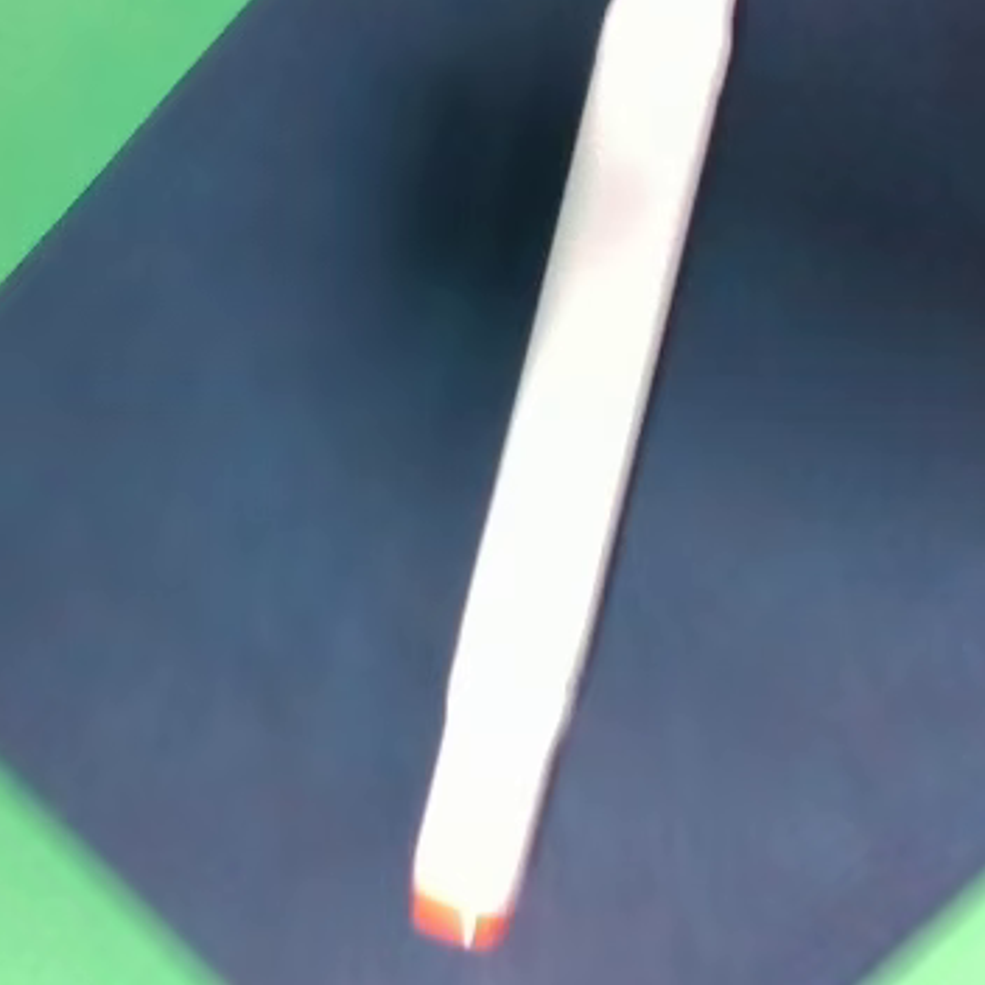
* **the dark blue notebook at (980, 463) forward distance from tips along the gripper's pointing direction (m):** 0.117
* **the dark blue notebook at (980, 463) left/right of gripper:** right
